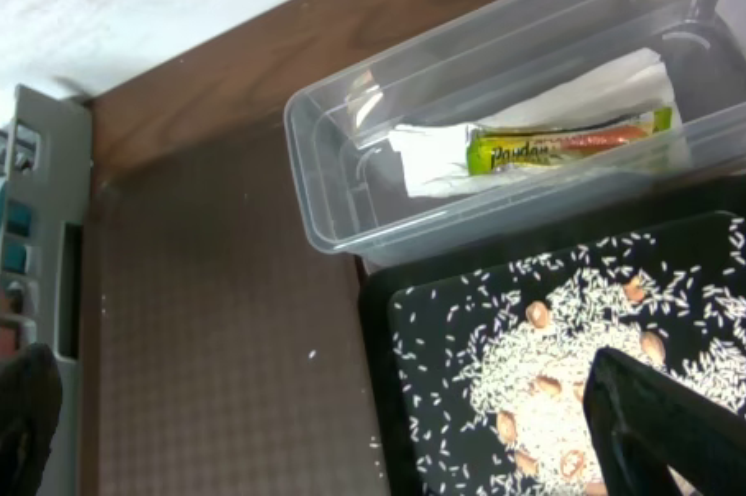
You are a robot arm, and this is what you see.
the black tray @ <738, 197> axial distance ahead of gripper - 24 cm
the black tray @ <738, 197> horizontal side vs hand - Right
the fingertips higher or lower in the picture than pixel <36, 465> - Higher
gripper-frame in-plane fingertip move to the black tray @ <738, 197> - Right 27 cm, down 7 cm
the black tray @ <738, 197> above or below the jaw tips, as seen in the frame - Above
